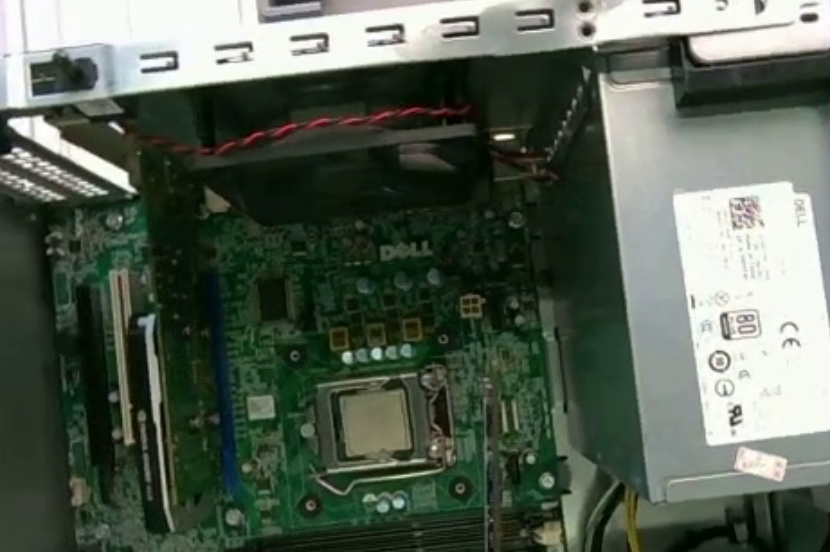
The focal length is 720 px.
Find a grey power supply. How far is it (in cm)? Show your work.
Position in the image: (726, 308)
Endpoints: (701, 115), (743, 492)
Apparent size = √((743 − 701)² + (492 − 115)²) = 379 px
True size ≈ 11.6 cm
Distance = focal length × true size / apparent size = 720 × 11.6 / 379 = 22.0 cm
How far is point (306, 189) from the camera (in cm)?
26.2
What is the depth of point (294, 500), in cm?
35.4
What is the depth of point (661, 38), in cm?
21.1
